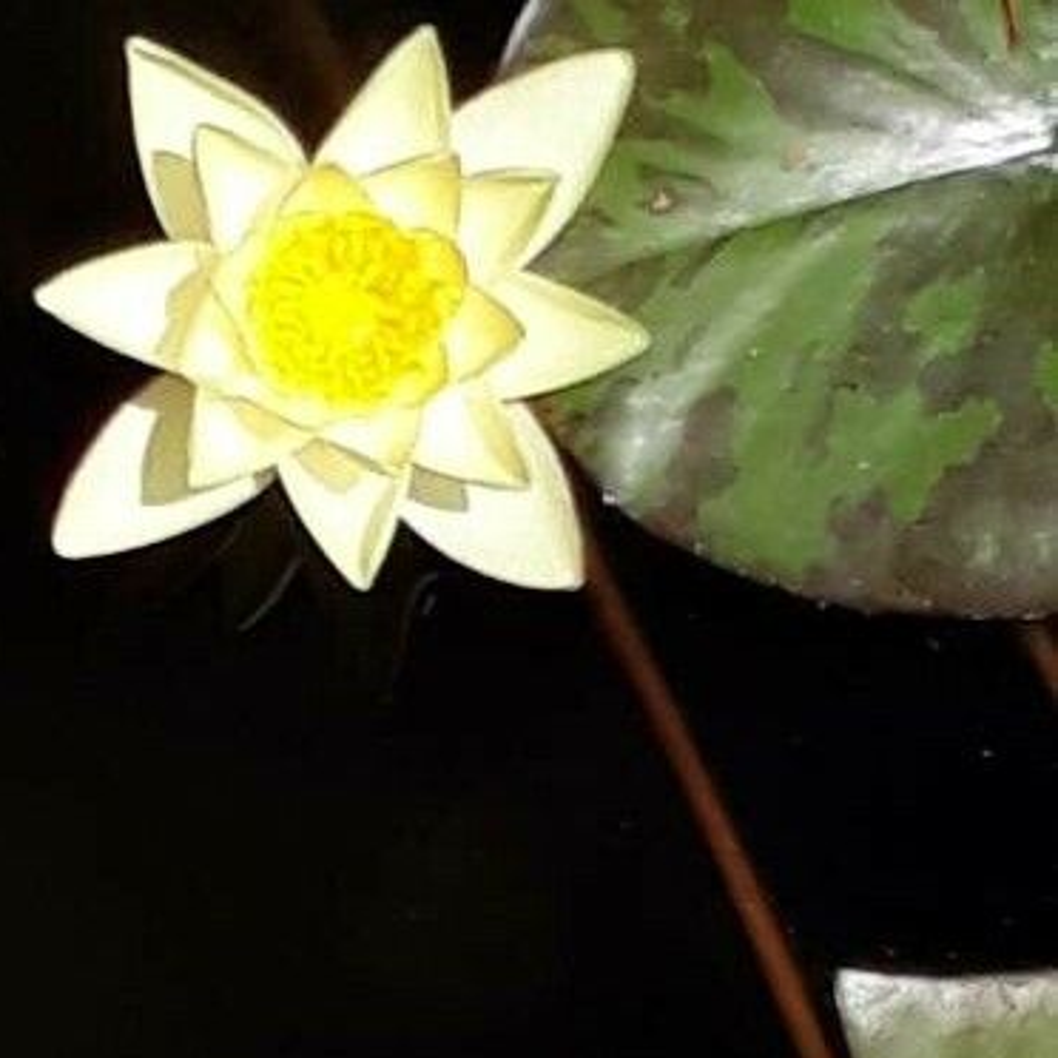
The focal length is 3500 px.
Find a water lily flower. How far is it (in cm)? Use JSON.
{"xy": [351, 314], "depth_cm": 53.1}
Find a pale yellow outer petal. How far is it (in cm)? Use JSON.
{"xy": [550, 129], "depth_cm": 53.6}
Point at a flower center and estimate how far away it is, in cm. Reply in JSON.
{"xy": [354, 308], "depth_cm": 53.2}
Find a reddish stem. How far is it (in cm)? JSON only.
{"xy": [766, 945], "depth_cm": 61.6}
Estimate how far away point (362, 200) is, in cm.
53.5
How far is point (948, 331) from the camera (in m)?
0.55
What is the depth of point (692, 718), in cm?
62.2
